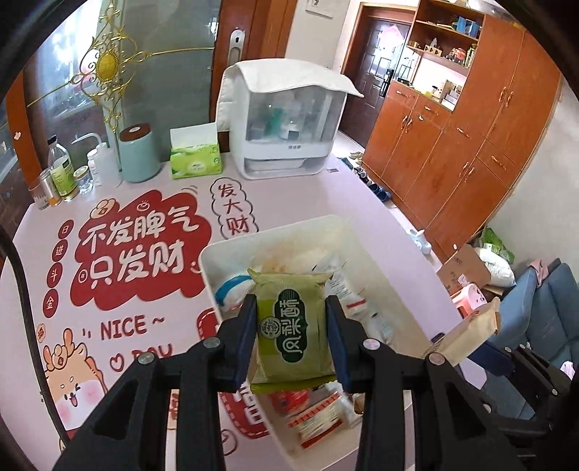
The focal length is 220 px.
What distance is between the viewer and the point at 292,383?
0.099m

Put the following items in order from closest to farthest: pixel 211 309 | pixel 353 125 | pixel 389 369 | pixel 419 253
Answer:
pixel 389 369 < pixel 211 309 < pixel 419 253 < pixel 353 125

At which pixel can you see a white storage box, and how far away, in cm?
(285, 123), 45.6 cm

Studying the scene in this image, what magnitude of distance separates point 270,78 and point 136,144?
33.9cm

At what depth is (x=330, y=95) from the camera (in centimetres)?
42.5

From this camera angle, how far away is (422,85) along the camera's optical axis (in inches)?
55.42

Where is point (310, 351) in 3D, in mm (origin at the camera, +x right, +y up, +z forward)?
(11, -53, 101)

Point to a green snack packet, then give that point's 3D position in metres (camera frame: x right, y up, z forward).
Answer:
[291,326], at (0.002, -0.040, 0.105)

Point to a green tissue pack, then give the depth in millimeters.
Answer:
(195, 159), 480 millimeters

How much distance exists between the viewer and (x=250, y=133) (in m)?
0.432

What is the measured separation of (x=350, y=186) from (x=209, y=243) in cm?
42.3

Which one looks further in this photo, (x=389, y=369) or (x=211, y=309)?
(x=211, y=309)

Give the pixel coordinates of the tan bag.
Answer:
(466, 334)

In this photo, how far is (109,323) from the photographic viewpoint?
0.258 m

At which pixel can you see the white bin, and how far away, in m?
(231, 249), 0.315 m

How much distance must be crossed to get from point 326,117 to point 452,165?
143.4 cm

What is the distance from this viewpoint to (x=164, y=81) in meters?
0.395

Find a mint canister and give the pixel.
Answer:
(139, 152)

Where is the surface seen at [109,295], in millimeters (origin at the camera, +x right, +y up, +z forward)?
(-308, -87, 287)

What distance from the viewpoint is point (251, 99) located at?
0.370 meters

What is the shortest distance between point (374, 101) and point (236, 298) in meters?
2.948

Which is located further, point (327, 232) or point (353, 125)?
point (353, 125)

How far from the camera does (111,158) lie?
1.314 ft
